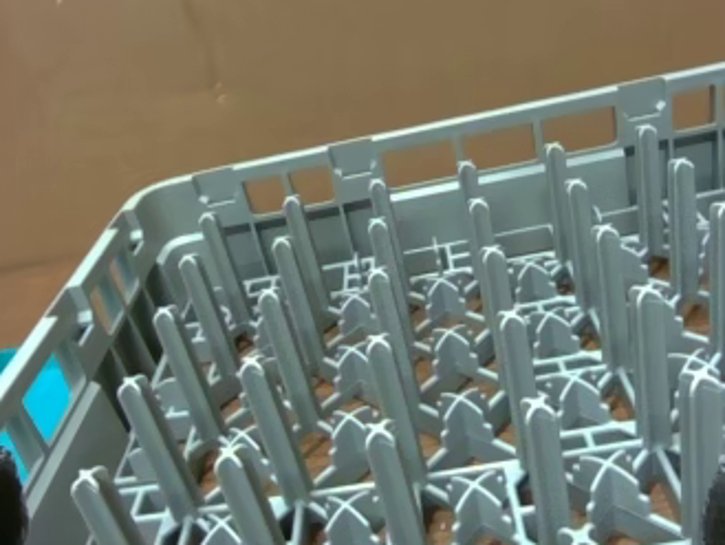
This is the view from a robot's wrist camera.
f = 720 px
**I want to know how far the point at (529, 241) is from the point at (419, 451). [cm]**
The distance is about 21.2 centimeters.

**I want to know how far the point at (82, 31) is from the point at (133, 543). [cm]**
The distance is about 45.0 centimeters.

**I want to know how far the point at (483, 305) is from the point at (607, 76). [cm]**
The distance is about 27.7 centimeters.

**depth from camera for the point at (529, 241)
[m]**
It's about 0.480 meters away.

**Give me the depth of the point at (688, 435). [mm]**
Its depth is about 239 millimeters.

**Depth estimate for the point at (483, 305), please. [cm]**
Estimated at 40.8 centimeters.

